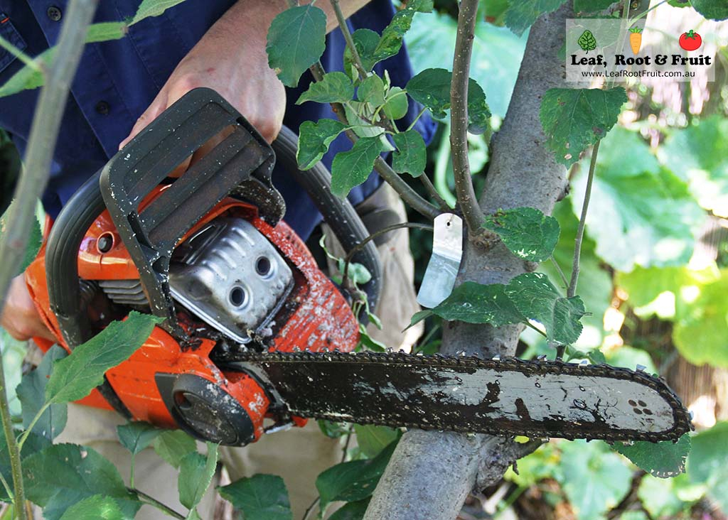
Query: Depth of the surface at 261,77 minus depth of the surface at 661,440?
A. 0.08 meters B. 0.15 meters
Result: B.
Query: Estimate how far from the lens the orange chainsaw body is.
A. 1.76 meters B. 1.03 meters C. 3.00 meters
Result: B.
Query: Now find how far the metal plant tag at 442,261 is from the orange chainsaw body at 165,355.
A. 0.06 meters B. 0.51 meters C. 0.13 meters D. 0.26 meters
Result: D.
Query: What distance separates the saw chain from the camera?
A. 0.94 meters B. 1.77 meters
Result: A.
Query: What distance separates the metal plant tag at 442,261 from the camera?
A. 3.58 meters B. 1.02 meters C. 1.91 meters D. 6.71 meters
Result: B.
